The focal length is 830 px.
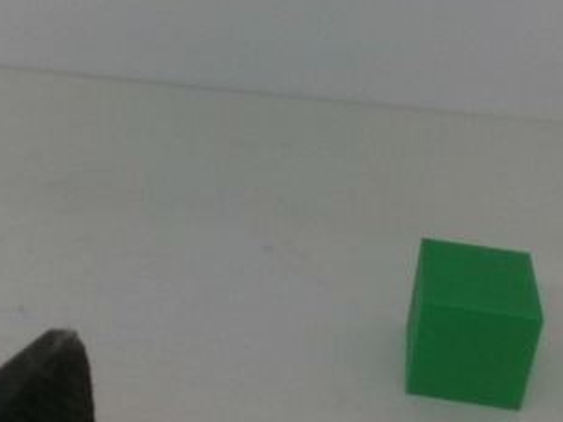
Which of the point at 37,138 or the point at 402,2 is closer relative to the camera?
the point at 37,138

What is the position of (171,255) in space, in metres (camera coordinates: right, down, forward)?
(-0.058, 0.024, 0.443)

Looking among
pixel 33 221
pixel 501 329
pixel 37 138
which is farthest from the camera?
pixel 37 138

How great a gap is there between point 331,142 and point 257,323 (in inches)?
8.33

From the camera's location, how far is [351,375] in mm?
377

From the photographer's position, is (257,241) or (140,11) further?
(140,11)

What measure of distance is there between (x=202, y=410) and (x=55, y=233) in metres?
0.150

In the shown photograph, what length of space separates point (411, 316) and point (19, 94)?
34.7 cm

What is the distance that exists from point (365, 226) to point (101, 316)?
169 millimetres

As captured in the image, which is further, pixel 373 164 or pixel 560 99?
pixel 560 99

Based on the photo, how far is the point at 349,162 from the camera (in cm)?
55.8

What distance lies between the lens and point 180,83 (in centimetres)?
64.9

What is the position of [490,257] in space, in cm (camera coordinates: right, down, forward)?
(9.5, 2.1, 37.5)

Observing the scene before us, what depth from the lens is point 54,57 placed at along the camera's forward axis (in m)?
0.641

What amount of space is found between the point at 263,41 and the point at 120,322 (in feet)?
1.001

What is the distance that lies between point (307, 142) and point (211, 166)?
79 mm

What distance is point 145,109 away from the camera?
0.592 meters

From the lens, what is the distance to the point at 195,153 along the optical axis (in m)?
0.544

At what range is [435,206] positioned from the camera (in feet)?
1.706

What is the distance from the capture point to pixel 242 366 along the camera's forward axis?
376 mm

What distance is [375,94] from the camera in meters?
0.651

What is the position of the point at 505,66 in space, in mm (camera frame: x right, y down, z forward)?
(173, -112, 635)

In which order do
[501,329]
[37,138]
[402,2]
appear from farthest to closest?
[402,2] > [37,138] > [501,329]
